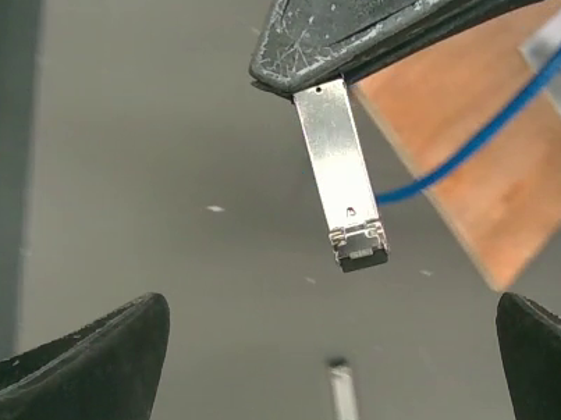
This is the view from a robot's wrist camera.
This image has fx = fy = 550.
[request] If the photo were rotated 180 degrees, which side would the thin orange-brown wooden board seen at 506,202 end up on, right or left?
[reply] left
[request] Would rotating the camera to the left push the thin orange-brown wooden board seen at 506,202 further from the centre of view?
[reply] yes
